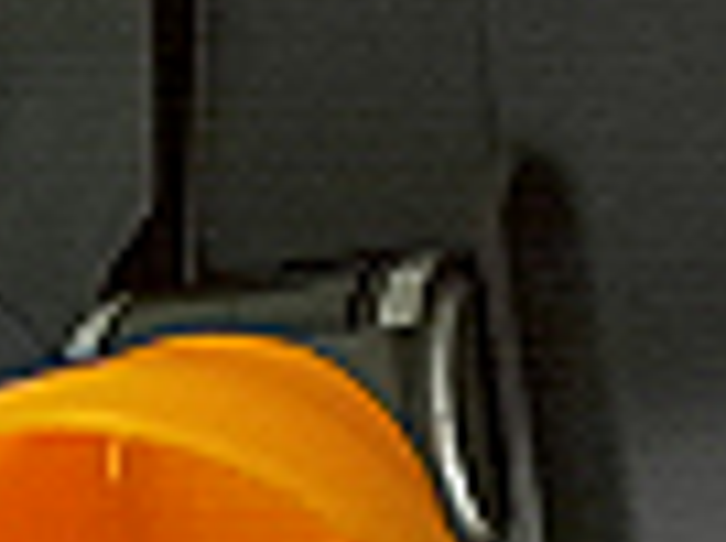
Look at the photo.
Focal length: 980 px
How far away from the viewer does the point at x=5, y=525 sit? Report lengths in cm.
15.8 cm.
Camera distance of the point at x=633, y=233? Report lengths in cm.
40.8 cm.
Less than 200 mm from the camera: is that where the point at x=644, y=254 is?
No.
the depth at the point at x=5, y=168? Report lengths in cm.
58.0 cm.
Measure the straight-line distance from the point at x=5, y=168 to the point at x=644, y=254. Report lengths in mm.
378 mm.
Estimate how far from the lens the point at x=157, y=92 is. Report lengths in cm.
54.1 cm.
